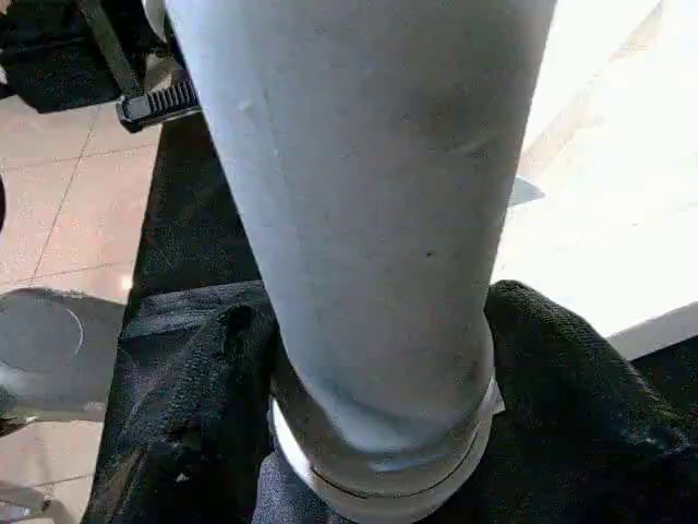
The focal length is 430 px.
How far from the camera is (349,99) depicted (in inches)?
1.78

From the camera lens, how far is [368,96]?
0.148 ft

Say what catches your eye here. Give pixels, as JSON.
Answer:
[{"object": "tube", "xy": [371, 218]}]

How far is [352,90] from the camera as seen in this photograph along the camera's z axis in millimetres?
45

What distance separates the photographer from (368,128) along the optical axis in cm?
4.7
